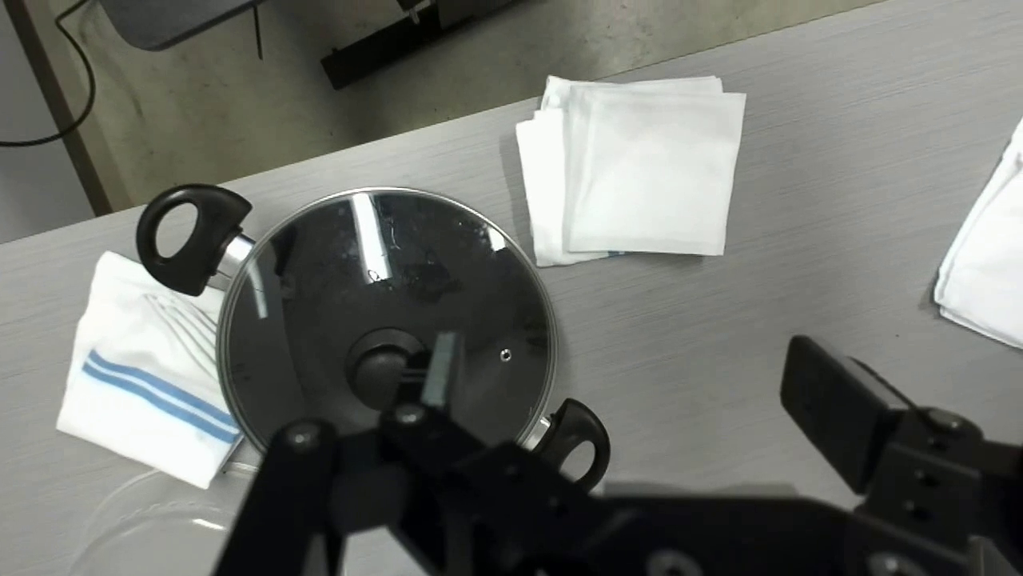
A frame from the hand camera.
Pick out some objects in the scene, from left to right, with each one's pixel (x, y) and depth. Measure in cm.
- folded white cloth: [142, 386]; 50.3 cm
- clear glass bowl: [156, 523]; 49.4 cm
- black pot with lid: [322, 315]; 41.7 cm
- folded white cloth: [542, 142]; 49.5 cm
- folded white cloth: [646, 172]; 50.6 cm
- folded white cloth: [979, 286]; 56.4 cm

